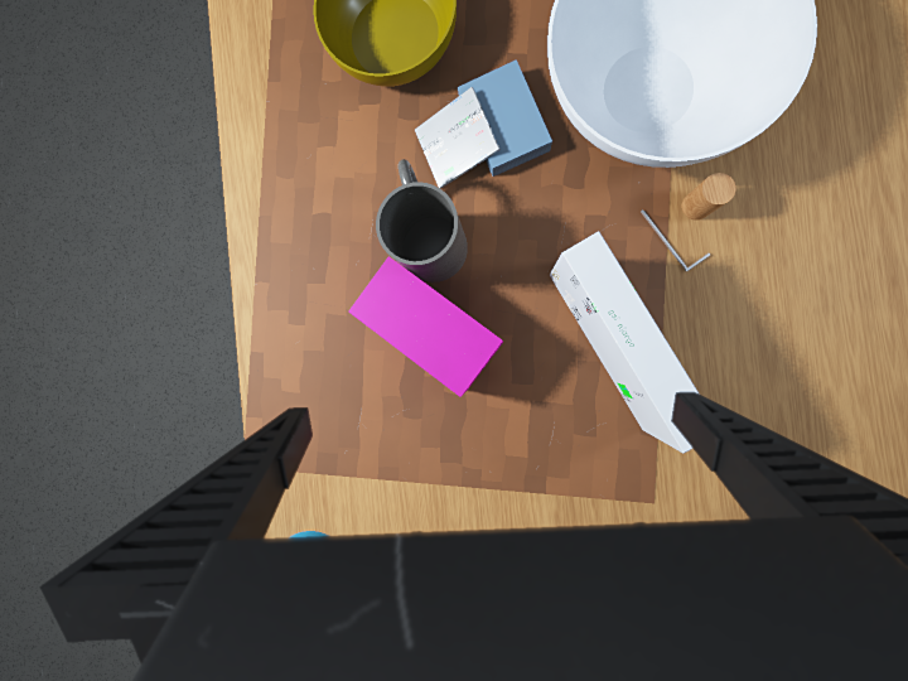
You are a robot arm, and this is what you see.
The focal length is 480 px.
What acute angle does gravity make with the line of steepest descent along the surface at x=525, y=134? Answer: 90 degrees
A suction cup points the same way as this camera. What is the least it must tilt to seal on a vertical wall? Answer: 84 degrees
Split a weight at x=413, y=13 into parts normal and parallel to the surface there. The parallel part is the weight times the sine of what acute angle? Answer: 0 degrees
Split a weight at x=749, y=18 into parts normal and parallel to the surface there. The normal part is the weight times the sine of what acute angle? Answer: 35 degrees
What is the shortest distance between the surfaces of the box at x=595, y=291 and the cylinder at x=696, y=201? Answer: 108 mm
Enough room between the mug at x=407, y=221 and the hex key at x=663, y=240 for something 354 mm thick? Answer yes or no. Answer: no
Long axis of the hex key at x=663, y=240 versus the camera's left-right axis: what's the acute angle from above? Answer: 55 degrees
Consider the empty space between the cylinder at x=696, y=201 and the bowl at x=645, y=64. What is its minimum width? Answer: 15 mm
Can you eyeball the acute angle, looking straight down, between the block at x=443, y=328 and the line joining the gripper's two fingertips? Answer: 39 degrees
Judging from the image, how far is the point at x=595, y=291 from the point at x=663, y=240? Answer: 149 mm
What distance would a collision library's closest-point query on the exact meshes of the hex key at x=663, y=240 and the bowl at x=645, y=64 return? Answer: 49 mm
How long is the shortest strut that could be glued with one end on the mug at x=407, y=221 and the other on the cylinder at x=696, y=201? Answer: 211 mm
